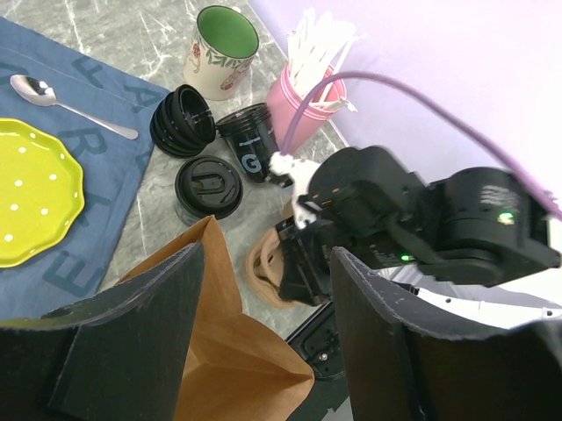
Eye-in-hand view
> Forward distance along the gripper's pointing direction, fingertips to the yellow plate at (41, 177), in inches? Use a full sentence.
The along-axis distance from the fingertips to the yellow plate at (41, 177) works out to 9.1 in.
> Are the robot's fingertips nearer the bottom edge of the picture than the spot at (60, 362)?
No.
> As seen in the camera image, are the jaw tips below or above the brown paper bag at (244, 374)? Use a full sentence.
The jaw tips appear above the brown paper bag at (244, 374) in the camera image.
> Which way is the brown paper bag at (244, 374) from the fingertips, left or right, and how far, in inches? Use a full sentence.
The side offset from the fingertips to the brown paper bag at (244, 374) works out to 0.9 in to the left.
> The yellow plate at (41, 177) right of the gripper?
no
